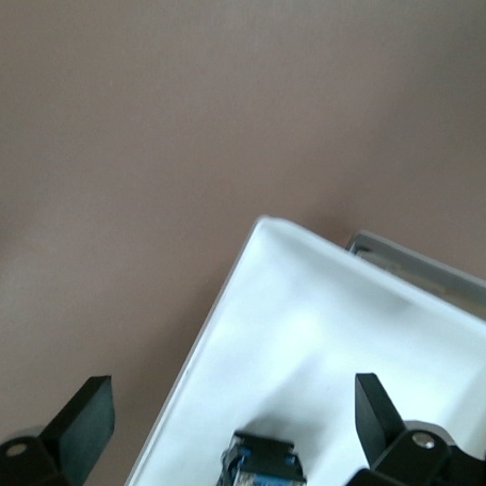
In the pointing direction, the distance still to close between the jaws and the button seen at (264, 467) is 1.0 inches.
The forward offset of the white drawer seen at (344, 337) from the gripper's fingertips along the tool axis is 1.8 inches.
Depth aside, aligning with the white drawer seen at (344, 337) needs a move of 2.1 inches to the right and 0.0 inches up.
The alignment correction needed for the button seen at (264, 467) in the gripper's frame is 0.5 inches to the right and 2.2 inches down.
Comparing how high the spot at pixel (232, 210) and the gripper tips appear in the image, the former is higher.
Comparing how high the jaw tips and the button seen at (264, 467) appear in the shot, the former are higher.
